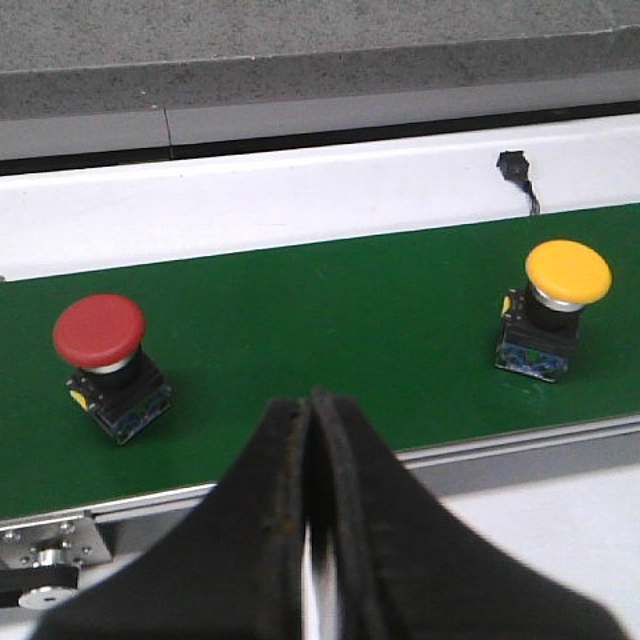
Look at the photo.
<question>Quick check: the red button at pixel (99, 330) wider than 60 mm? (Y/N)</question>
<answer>N</answer>
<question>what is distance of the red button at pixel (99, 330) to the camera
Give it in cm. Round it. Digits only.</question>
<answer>29</answer>
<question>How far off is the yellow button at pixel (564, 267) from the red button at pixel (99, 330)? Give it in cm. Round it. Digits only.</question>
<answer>22</answer>
